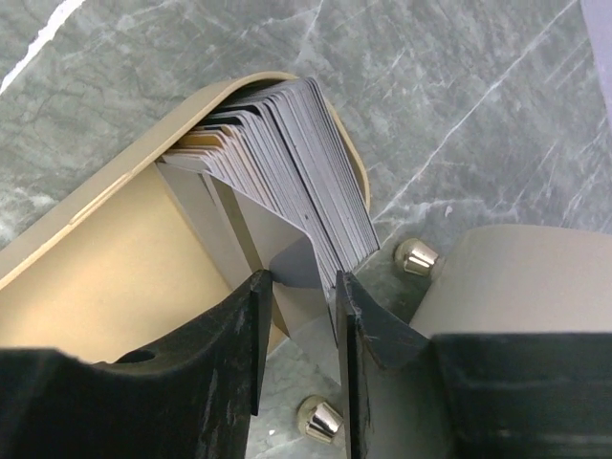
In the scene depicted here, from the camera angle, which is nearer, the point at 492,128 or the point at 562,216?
the point at 492,128

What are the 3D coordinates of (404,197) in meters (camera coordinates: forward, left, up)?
(0.290, -0.070, 0.023)

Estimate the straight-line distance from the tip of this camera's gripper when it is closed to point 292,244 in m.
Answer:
0.016

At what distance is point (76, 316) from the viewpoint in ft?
0.579

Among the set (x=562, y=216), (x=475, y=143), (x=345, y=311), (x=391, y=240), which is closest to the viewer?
(x=345, y=311)

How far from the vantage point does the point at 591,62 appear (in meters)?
0.423

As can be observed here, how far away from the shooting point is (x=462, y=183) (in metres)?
0.329

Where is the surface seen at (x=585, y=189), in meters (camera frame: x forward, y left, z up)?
(0.482, -0.335, 0.048)

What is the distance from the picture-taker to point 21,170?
15.8 centimetres

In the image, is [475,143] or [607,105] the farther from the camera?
[607,105]

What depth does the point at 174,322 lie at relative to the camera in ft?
0.666

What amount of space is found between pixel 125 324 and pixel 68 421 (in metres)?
0.167

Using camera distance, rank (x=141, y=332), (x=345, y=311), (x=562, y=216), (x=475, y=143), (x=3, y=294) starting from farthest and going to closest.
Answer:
(x=562, y=216)
(x=475, y=143)
(x=141, y=332)
(x=3, y=294)
(x=345, y=311)

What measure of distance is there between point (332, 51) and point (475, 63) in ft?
0.462

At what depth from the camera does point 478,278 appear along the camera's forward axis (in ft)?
0.742

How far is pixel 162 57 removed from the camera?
0.584ft

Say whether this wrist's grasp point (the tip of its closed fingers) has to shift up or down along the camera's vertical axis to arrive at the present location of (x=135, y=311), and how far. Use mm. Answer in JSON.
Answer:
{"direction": "down", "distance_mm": 19}

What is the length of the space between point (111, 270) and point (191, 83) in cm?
8.9

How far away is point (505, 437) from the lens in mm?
29

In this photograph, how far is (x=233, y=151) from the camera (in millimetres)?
142

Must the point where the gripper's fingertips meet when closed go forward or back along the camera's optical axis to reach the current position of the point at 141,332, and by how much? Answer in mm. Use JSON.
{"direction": "forward", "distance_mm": 45}

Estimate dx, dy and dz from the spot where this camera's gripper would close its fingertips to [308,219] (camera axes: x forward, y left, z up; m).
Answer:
(0.012, -0.002, 0.022)

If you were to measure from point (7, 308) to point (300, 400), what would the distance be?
0.175m

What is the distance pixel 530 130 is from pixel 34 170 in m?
0.385

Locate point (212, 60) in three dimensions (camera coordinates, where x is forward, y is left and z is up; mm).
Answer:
(191, 43, 78)

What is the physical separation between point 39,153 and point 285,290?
0.351 ft
